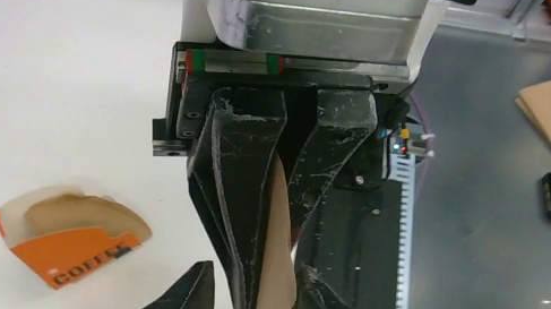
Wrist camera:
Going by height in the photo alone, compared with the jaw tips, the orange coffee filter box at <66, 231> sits higher.
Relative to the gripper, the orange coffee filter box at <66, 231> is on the left.
